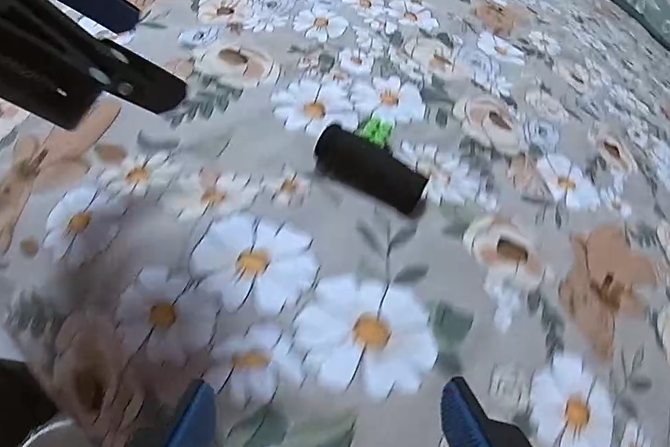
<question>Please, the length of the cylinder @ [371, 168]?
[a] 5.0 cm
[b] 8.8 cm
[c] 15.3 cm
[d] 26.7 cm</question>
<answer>b</answer>
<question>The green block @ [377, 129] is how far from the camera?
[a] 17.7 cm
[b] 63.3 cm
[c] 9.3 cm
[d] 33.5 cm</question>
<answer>d</answer>
